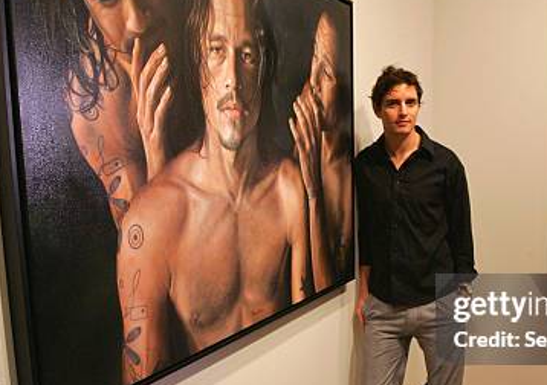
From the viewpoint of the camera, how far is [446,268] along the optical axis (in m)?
2.05

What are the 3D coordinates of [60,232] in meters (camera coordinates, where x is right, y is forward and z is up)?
(-0.38, 1.08, -0.08)

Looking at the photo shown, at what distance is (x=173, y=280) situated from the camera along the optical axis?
133 cm

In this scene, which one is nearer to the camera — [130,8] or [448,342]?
[130,8]

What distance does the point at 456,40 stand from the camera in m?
2.83

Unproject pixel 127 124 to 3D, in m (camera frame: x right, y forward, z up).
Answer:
(-0.30, 1.21, 0.14)

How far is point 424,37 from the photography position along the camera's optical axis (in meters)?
2.78

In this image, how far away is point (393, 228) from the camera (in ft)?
6.63

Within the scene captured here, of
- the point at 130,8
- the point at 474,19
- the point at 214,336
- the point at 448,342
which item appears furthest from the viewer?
the point at 474,19

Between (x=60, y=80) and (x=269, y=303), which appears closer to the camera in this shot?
(x=60, y=80)

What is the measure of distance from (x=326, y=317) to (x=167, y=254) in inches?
35.5

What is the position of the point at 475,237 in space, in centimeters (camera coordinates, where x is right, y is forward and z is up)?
(109, 287, -24)

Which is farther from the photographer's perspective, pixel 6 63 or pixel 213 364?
pixel 213 364

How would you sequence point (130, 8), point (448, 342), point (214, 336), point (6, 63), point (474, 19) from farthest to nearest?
point (474, 19) → point (448, 342) → point (214, 336) → point (130, 8) → point (6, 63)

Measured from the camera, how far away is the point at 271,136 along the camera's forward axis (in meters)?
1.64

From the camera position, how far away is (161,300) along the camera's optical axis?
1.30 meters

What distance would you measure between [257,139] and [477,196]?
169 cm

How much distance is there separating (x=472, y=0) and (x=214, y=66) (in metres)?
1.88

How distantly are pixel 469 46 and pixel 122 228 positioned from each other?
222 cm

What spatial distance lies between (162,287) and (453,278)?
47.5 inches

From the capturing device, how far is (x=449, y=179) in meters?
2.01

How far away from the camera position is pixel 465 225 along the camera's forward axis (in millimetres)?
2064

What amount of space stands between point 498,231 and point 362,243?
1.05 metres
